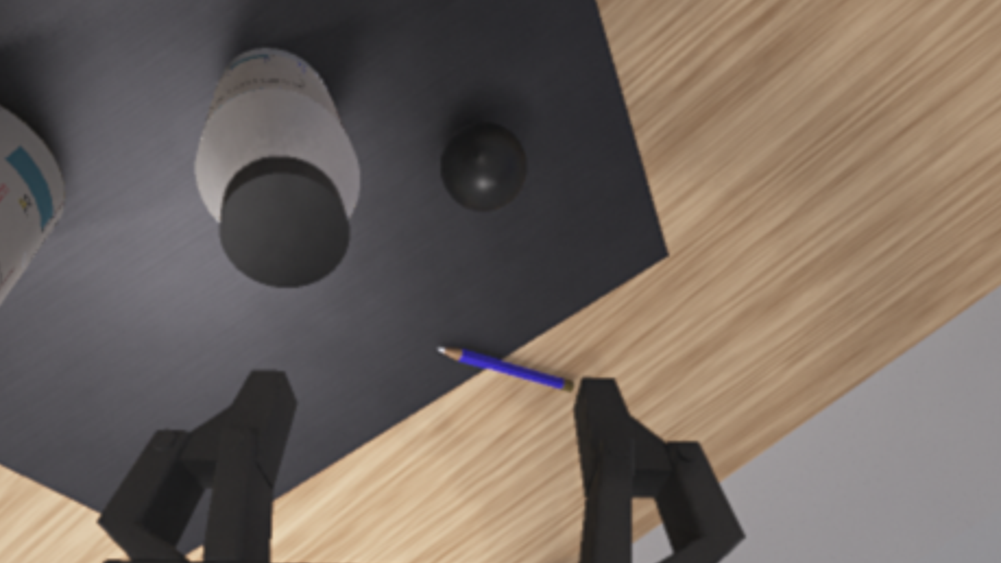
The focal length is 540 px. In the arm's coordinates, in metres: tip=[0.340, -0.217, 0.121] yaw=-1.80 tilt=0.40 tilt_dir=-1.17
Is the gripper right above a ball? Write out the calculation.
Ball: at (483, 166)
Where the gripper would land: (354, 184)
Gap right in the picture ~ 0.051 m
Gap up in the picture ~ 0.016 m
Picture right, in the arm's axes = (cos(yaw), sin(yaw)) = (cos(-1.80), sin(-1.80)) = (-0.227, -0.974)
Picture up, in the arm's axes = (-sin(yaw), cos(yaw)) = (0.974, -0.227)
Move = gap right * picture right + gap up * picture up = 0.051 * (-0.227, -0.974) + 0.016 * (0.974, -0.227) = (0.004, -0.053) m
New position = tip + move = (0.340, -0.217) + (0.004, -0.053) = (0.344, -0.270) m
Length of the move = sqrt(0.004**2 + (-0.053)**2) = 0.053 m
Lined up (within 0.02 m)? 0.053 >= 0.02, so no
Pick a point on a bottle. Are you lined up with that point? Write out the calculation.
Bottle: at (278, 190)
Where the gripper would land: (354, 184)
Gap right in the picture ~ -0.028 m
Gap up in the picture ~ 0.046 m
Picture right, in the arm's axes = (cos(yaw), sin(yaw)) = (cos(-1.80), sin(-1.80)) = (-0.227, -0.974)
Picture up, in the arm's axes = (-sin(yaw), cos(yaw)) = (0.974, -0.227)
Move = gap right * picture right + gap up * picture up = -0.028 * (-0.227, -0.974) + 0.046 * (0.974, -0.227) = (0.051, 0.017) m
New position = tip + move = (0.340, -0.217) + (0.051, 0.017) = (0.391, -0.200) m
Length of the move = sqrt(0.051**2 + 0.017**2) = 0.054 m
Lined up (within 0.02 m)? 0.054 >= 0.02, so no
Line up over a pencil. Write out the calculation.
Pencil: at (509, 369)
Where the gripper would land: (354, 184)
Gap right in the picture ~ 0.082 m
Gap up in the picture ~ -0.128 m
Picture right, in the arm's axes = (cos(yaw), sin(yaw)) = (cos(-1.80), sin(-1.80)) = (-0.227, -0.974)
Picture up, in the arm's axes = (-sin(yaw), cos(yaw)) = (0.974, -0.227)
Move = gap right * picture right + gap up * picture up = 0.082 * (-0.227, -0.974) + (-0.128) * (0.974, -0.227) = (-0.143, -0.051) m
New position = tip + move = (0.340, -0.217) + (-0.143, -0.051) = (0.197, -0.268) m
Length of the move = sqrt((-0.143)**2 + (-0.051)**2) = 0.152 m
Lined up to begin with (within 0.02 m)? 0.152 >= 0.02, so no
